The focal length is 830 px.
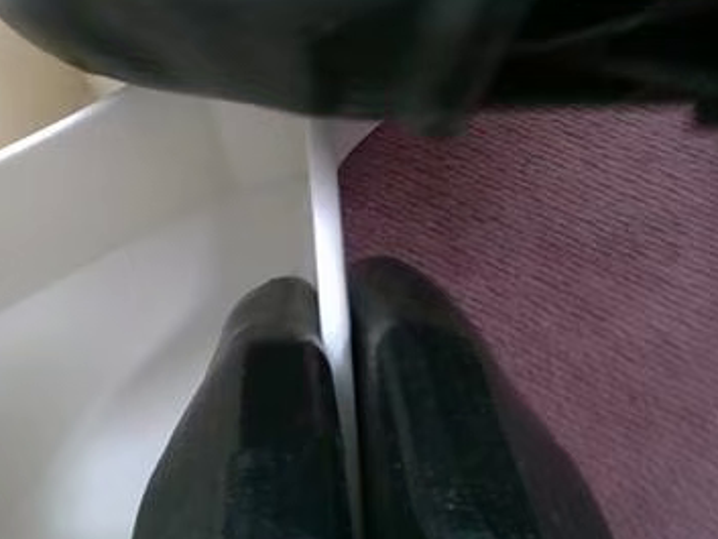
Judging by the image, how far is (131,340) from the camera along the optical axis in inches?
6.31

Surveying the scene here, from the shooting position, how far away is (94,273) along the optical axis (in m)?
0.163

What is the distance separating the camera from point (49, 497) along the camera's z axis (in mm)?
151

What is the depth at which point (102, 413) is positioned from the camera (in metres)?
0.156
